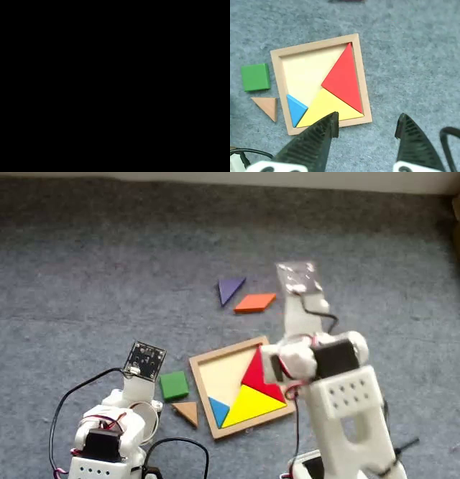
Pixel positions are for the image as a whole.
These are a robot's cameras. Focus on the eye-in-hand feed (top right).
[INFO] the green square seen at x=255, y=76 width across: 1.4 inches
